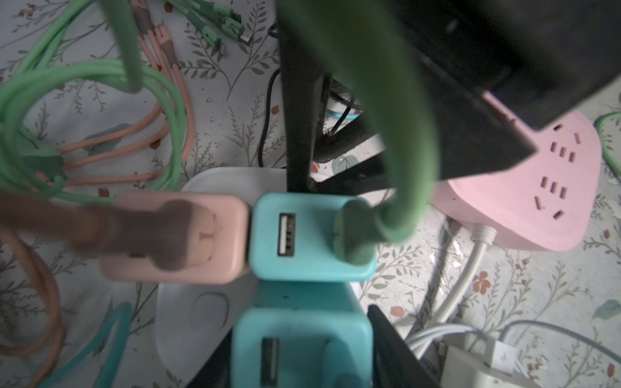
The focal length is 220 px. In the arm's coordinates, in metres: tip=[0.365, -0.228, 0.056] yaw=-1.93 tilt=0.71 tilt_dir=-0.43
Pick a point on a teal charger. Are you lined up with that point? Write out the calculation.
Teal charger: at (302, 337)
Spot straight below the gripper: (308, 319)
Offset right in the image ≈ -0.004 m
Offset up in the image ≈ 0.005 m, after correcting for the viewing angle (in raw pixels, the point is below the landing spot)
Image right, in the arm's axes = (cos(yaw), sin(yaw)) = (cos(-1.93), sin(-1.93)) = (-0.352, -0.936)
Image up, in the arm's axes = (-sin(yaw), cos(yaw)) = (0.936, -0.352)
Move = offset right · image right + offset up · image up = -0.004 · (-0.352, -0.936) + 0.005 · (0.936, -0.352) = (0.006, 0.002) m
New position = tip + move = (0.365, -0.228) + (0.006, 0.002) = (0.371, -0.226) m
Length of the move = √(0.006² + 0.002²) = 0.006 m
Lined up (within 0.02 m)? 0.006 < 0.02, so yes
